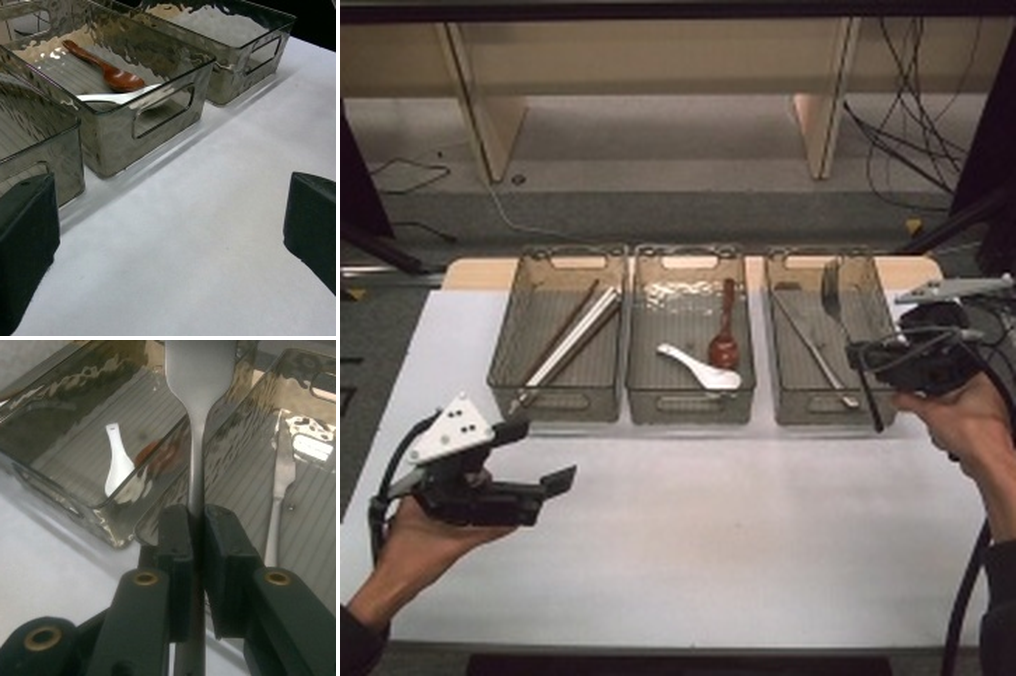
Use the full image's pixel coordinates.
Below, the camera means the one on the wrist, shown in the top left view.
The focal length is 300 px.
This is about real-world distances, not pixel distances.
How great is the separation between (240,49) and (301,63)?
0.21 metres

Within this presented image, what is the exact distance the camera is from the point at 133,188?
0.28 metres

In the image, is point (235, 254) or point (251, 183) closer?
point (235, 254)

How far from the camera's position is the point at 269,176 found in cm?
30.9

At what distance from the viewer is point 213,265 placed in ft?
0.77

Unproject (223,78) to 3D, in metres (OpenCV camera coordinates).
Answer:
(0.064, -0.104, 0.361)

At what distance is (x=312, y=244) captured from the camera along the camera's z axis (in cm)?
8.4

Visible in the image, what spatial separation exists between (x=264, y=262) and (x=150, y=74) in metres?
0.26

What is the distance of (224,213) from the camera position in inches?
10.69

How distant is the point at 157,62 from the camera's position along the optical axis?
37.3 cm

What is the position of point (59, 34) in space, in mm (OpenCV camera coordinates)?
(-161, -199, 440)

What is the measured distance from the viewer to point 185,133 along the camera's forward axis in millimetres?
342

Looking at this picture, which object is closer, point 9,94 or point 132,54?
point 9,94

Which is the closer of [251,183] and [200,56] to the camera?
[251,183]

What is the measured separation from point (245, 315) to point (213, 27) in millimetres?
441

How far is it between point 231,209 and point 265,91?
0.716 ft

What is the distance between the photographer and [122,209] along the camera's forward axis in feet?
0.86

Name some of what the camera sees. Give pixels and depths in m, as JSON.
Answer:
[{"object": "white mat", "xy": [216, 230], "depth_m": 0.258}]
